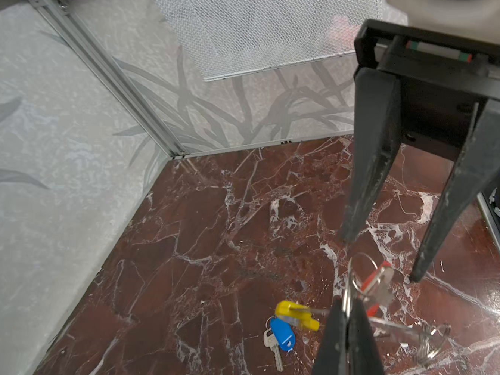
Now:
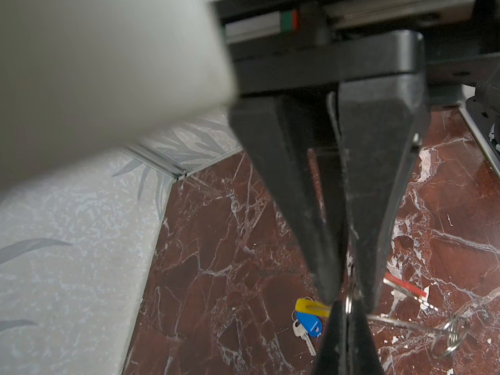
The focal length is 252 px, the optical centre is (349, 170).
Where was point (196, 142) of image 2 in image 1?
[205, 128]
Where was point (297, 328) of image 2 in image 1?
[268, 338]
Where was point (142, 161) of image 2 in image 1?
[146, 130]
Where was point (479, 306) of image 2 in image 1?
[459, 356]
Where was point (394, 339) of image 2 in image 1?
hidden
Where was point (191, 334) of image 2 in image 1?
[147, 319]
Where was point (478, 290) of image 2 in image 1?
[460, 340]
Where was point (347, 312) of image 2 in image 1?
on the gripper
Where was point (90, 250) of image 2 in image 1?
[65, 201]
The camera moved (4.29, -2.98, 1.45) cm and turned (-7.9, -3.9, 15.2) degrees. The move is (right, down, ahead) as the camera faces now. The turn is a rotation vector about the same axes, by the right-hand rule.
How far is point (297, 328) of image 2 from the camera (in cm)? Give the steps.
Match in image 1: (268, 338)
Lens distortion: small, but non-square pixels can throw off triangulation
Estimated depth ~ 36.9 cm
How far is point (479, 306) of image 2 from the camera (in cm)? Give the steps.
Match in image 1: (459, 356)
Lens distortion: small, but non-square pixels can throw off triangulation
Estimated depth ~ 30.2 cm
